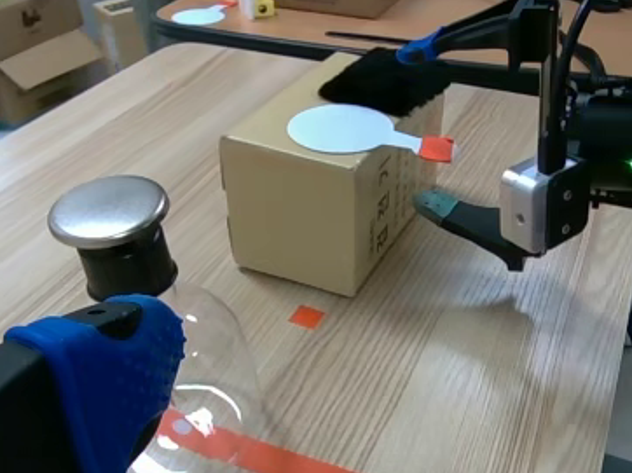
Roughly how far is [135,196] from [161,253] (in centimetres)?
2.7

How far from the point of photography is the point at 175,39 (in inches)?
38.20

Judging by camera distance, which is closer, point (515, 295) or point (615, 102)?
point (615, 102)

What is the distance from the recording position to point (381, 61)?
0.534m

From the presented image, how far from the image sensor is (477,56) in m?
0.837

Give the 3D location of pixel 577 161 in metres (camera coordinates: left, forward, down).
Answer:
(-0.129, 0.332, -0.038)

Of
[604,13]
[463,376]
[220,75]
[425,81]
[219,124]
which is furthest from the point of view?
[604,13]

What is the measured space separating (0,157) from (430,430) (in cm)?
49.2

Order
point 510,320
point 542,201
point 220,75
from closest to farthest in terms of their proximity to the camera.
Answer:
point 542,201
point 510,320
point 220,75

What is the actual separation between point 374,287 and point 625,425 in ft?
3.210

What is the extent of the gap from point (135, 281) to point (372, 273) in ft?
0.757

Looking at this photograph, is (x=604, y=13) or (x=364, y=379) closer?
(x=364, y=379)

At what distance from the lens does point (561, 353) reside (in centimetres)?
42.7

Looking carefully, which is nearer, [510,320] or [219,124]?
[510,320]

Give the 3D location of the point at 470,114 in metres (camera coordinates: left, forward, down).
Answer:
(-0.162, 0.715, -0.127)

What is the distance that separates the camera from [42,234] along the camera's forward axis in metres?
0.564

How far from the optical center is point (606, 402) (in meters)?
0.389

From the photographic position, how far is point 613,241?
52.4 centimetres

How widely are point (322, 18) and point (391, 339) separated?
2.052 feet

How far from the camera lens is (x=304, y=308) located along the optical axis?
0.478 metres

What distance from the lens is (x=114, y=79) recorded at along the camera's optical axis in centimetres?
81.6

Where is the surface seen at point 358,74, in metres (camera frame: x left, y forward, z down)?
(-0.033, 0.518, -0.119)

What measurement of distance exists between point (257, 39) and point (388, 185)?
1.588 ft
